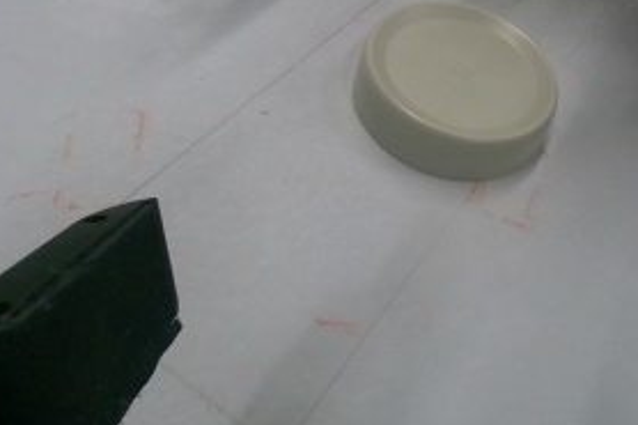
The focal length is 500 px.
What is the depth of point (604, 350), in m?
0.175
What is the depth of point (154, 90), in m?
0.190
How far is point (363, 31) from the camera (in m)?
0.231
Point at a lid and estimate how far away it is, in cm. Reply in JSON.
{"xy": [457, 86], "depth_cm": 19.6}
